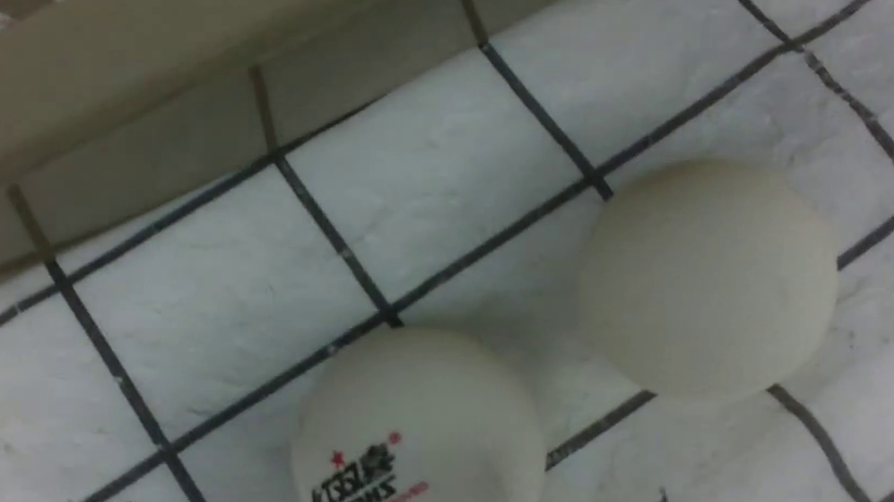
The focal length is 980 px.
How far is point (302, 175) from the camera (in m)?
0.193
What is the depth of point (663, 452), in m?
0.174
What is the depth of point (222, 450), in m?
0.177
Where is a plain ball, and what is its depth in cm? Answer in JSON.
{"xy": [710, 258], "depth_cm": 15.1}
